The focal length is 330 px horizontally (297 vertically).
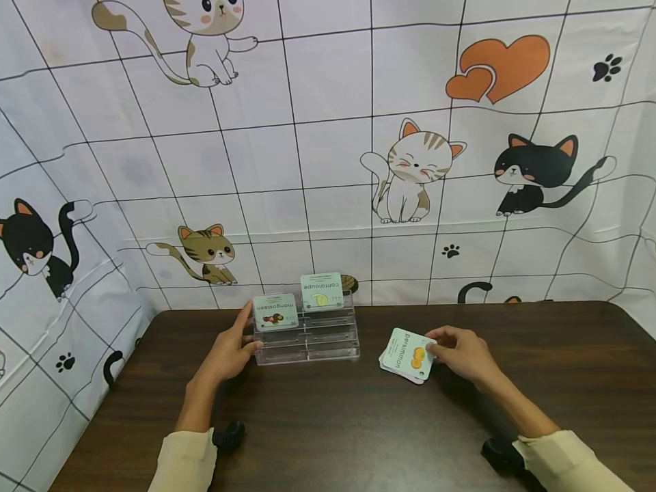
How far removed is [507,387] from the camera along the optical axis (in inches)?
18.28

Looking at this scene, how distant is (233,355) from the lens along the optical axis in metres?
0.541

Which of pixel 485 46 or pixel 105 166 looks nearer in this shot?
pixel 485 46

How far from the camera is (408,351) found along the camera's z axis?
1.997ft

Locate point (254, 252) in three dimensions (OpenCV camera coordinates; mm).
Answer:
(-152, 15, 664)

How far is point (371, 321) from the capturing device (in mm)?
720

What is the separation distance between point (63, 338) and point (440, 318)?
696 millimetres

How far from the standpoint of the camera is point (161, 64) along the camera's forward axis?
18.08 inches

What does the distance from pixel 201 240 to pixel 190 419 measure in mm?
352

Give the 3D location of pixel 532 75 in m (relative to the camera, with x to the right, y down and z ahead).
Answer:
(0.265, -0.246, 0.444)

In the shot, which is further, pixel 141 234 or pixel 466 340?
pixel 141 234

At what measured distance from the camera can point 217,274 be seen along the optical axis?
70.2 centimetres

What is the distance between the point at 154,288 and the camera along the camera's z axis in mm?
728

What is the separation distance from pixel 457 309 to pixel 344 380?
1.019ft

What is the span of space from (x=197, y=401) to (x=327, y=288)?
12.25 inches

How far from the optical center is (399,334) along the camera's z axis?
626 millimetres

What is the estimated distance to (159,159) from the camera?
1.793 ft

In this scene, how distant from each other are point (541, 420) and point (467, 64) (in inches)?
20.61

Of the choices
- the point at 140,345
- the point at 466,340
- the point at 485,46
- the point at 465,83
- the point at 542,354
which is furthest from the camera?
the point at 140,345

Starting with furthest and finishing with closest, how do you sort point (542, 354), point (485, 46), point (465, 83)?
point (542, 354), point (465, 83), point (485, 46)

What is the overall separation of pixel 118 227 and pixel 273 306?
360 millimetres

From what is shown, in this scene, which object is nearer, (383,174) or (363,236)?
(383,174)

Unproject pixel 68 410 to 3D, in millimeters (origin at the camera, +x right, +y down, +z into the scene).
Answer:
(-424, 299, 505)
